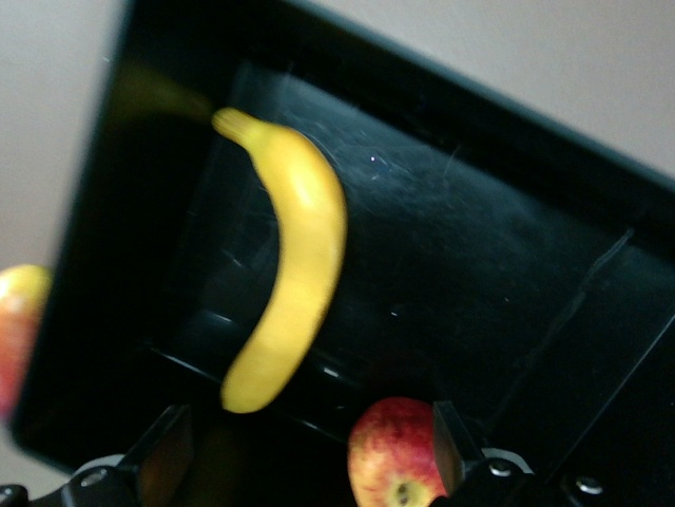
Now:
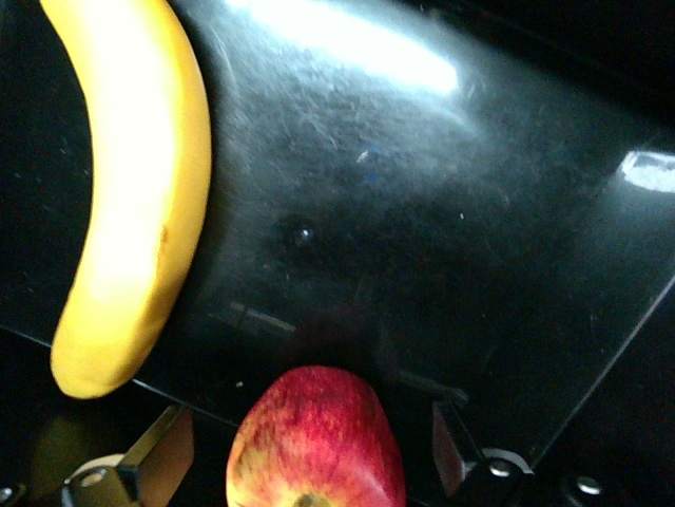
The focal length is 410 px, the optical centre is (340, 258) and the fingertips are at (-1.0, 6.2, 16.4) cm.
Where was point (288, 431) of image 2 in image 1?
[398, 441]
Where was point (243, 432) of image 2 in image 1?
[356, 441]
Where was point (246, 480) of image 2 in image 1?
[370, 471]
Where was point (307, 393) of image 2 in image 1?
[400, 416]
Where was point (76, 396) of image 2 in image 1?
[236, 411]
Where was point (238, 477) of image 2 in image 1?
[364, 470]
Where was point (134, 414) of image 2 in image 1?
[267, 426]
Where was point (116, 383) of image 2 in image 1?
[266, 403]
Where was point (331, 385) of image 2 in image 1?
[415, 410]
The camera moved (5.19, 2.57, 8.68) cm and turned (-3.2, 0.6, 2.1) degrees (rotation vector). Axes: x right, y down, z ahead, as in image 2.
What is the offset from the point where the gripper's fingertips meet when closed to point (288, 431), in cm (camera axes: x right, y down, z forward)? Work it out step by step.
In image 1: (398, 441)
Lens distortion: small
With the camera's turn undone = (398, 441) rotated by (3.2, -0.6, -2.1) degrees = (398, 412)
Disparity in x = 398 - 288 = 110 px
Pixels from centre = 398 - 340 = 58 px
Depth = (focal length × move right - pixels from centre × move ahead) / disparity = (410 × 5.19 - 58 × 8.68) / 110 = (2127.9 - 503.44) / 110 = 1624.46 / 110 = 14.8 cm
Right of the camera = (x - centre x) × depth / focal length = (288 - 340) × 14.8 / 410 = -1.9 cm
Down from the camera = (y - centre y) × depth / focal length = (431 - 258) × 14.8 / 410 = 6.2 cm
From the fingertips = (right, down, depth) - fingertips = (-1.9, 6.2, 14.8) - (-1.0, 6.2, 16.4) = (-0.9, 0.0, -1.6) cm
Is that point where the fingertips would close? yes
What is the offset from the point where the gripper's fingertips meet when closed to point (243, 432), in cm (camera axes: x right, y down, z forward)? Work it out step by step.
In image 1: (356, 441)
Lens distortion: small
With the camera's turn undone = (356, 441) rotated by (3.2, -0.6, -2.1) degrees = (358, 414)
Disparity in x = 358 - 243 = 115 px
Pixels from centre = 358 - 340 = 18 px
Depth = (focal length × move right - pixels from centre × move ahead) / disparity = (410 × 5.19 - 18 × 8.68) / 115 = (2127.9 - 156.24) / 115 = 1971.66 / 115 = 17.1 cm
Right of the camera = (x - centre x) × depth / focal length = (243 - 340) × 17.1 / 410 = -4.0 cm
Down from the camera = (y - centre y) × depth / focal length = (432 - 258) × 17.1 / 410 = 7.3 cm
From the fingertips = (right, down, depth) - fingertips = (-4.0, 7.3, 17.1) - (-1.0, 6.2, 16.4) = (-3.0, 1.1, 0.7) cm
Is that point where the fingertips would close? maybe
